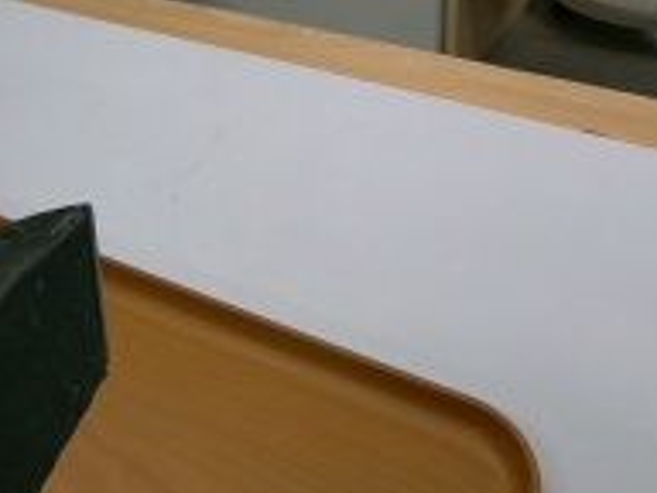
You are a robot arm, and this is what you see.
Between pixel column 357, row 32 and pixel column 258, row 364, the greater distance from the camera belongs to pixel column 357, row 32.
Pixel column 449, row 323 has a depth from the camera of 31.6 cm.
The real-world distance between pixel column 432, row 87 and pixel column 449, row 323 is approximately 22.9 cm.
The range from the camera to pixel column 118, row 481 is 26.7 cm.
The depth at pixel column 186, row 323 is 32.2 cm.
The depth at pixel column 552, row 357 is 29.8 cm.
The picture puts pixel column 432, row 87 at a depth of 49.6 cm.
